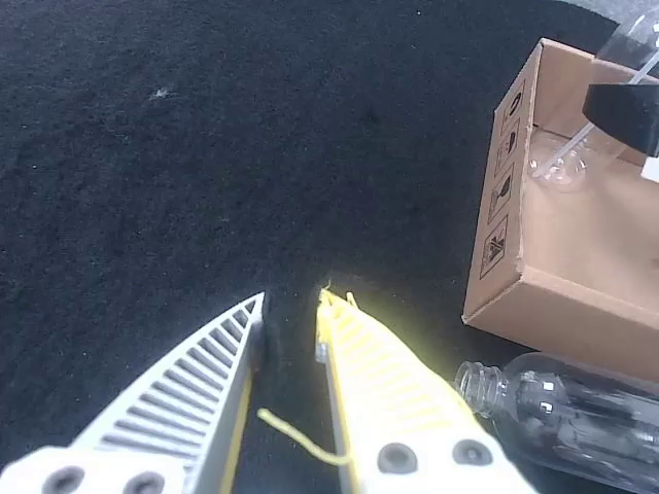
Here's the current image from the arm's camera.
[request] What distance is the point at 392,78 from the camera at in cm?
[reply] 29.9 cm
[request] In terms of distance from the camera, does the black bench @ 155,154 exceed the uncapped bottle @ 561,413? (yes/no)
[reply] Yes
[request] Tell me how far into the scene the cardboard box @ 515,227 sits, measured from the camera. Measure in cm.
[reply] 19.6 cm
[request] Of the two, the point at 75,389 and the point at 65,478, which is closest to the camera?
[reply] The point at 65,478
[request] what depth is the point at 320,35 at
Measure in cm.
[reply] 31.3 cm
